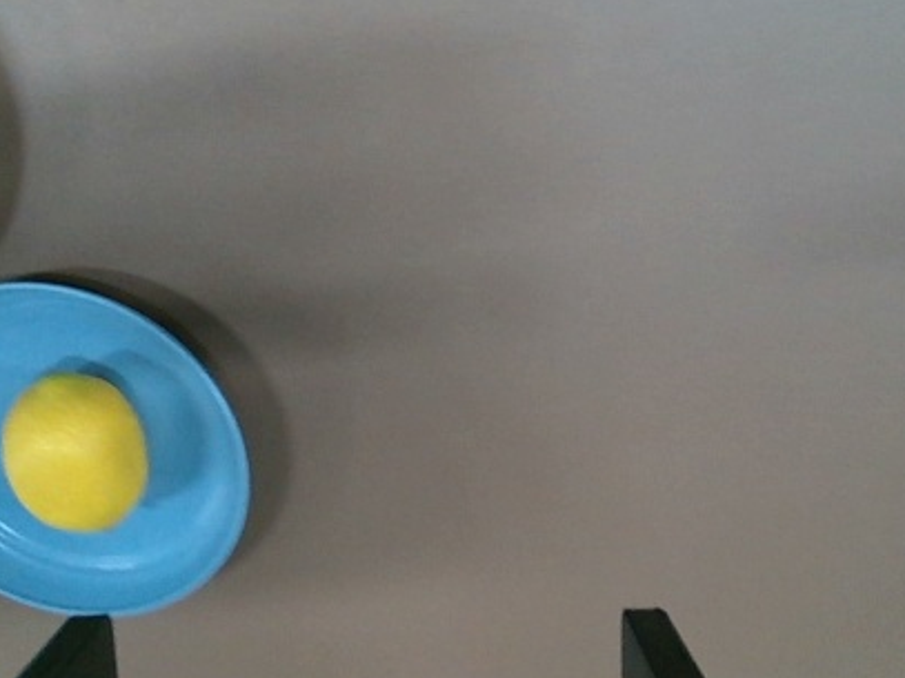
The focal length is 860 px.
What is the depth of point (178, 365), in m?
0.427
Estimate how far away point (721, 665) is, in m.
0.479
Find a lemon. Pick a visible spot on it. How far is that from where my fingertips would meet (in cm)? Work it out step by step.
Where the fingertips would meet: pixel (371, 623), depth: about 16.4 cm
Lemon: pixel (74, 439), depth: about 39.1 cm
Ahead = object depth - fingertip depth = 39.1 - 16.4 = 22.7 cm
Right of the fingertips: about -15.1 cm
Down from the fingertips: about -0.1 cm
Straight-line distance = sqrt(ahead^2 + right^2 + down^2) = sqrt(22.7^2 + (-15.1)^2 + (-0.1)^2) = 27.3 cm
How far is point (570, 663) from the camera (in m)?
0.488
